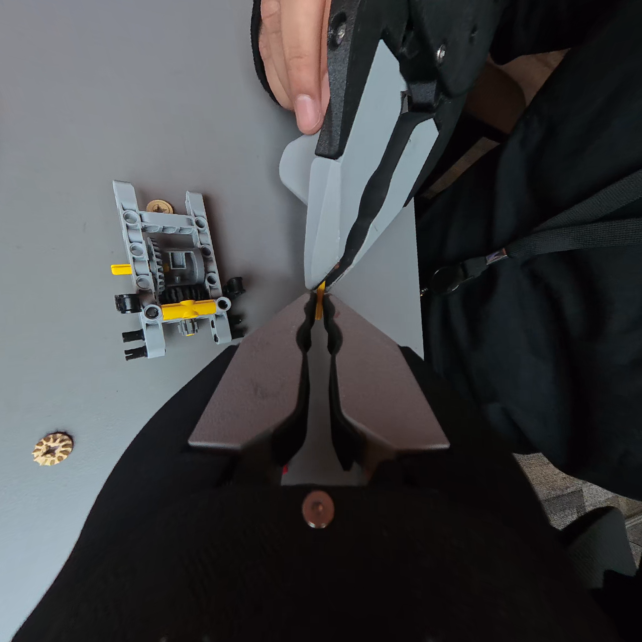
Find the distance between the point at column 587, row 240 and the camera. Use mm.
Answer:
182 millimetres
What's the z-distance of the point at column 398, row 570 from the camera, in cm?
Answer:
4.3 centimetres
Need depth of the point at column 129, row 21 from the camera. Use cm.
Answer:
16.5 centimetres
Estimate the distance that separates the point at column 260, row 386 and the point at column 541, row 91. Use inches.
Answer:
12.6 inches
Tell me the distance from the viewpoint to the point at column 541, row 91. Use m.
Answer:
0.221 metres
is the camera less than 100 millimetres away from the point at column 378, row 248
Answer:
no
